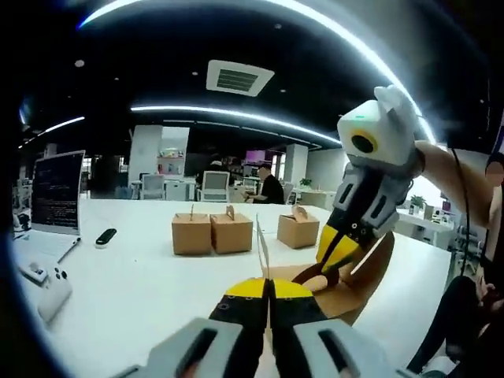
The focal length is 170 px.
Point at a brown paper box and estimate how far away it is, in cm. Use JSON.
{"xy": [298, 231], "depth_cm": 47.5}
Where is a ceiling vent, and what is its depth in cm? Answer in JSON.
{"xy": [226, 76], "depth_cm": 189.5}
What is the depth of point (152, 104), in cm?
258.5
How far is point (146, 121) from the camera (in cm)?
362.6
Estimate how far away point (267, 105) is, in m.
3.118
